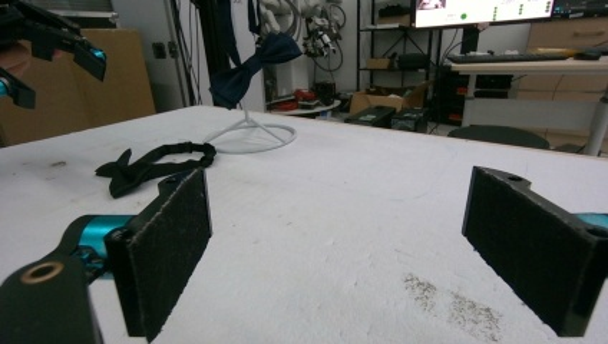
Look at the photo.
Relative to the camera, the spot at pixel (362, 149) sits at a depth of 0.40 metres.
The actual distance between the spot at pixel (412, 80) and the spot at pixel (515, 105) is close to 1.48 metres.
Relative to the camera, the spot at pixel (446, 32) sits at a depth of 2.81 metres.
Relative to the camera, the spot at pixel (419, 284) sits at a depth of 0.18 metres.
The range offset of the spot at pixel (515, 105) beyond the spot at pixel (98, 159) is 1.21 metres.
By my estimate, the spot at pixel (412, 80) is 3.02 metres from the camera.
The camera sees the spot at pixel (317, 66) at a depth of 3.52 metres.
